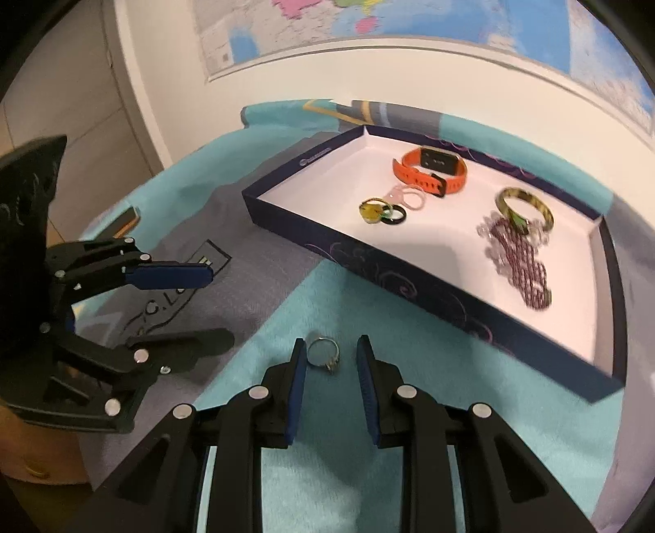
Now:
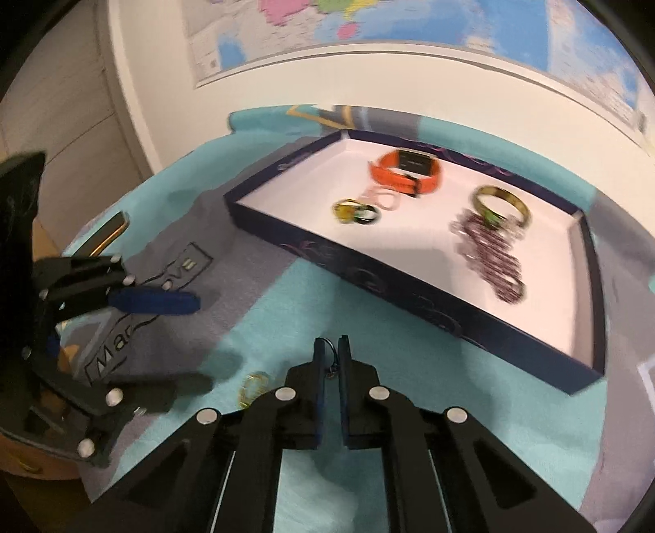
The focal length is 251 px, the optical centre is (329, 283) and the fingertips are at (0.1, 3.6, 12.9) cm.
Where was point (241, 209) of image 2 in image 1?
[262, 205]
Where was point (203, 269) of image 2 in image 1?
[221, 268]
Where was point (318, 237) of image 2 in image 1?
[345, 237]
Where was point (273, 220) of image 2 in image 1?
[296, 218]
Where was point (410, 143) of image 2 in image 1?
[433, 141]
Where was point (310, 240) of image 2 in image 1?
[337, 240]
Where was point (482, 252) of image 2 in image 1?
[510, 258]
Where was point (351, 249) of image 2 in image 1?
[380, 251]
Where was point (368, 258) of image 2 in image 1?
[398, 260]
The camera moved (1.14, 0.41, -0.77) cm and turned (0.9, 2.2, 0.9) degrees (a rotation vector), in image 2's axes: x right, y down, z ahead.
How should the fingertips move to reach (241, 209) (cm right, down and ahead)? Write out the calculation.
In image 1: (262, 205)
Lens distortion: too large to triangulate
Depth ≈ 18.1 cm
Right of the camera ≈ -6.8 cm
Down from the camera ≈ -5.7 cm
From the fingertips = (right, down, depth) - fingertips = (-6.8, -5.7, 18.1) - (0.1, 3.6, 12.9) = (-6.9, -9.3, 5.2) cm
Between the fingers? no
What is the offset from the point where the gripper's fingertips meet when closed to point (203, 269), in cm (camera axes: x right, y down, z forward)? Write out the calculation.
In image 1: (221, 268)
Lens distortion: small
Without the rotation = (221, 268) rotated by (-0.9, -2.2, -0.9) degrees = (209, 274)
Disparity in x = 209 - 203 = 6 px, too small to triangulate
Depth ≈ 18.4 cm
Right of the camera ≈ -10.1 cm
Down from the camera ≈ -1.1 cm
From the fingertips = (right, down, depth) - fingertips = (-10.1, -1.1, 18.4) - (0.1, 3.6, 12.9) = (-10.2, -4.7, 5.5) cm
Between the fingers? no
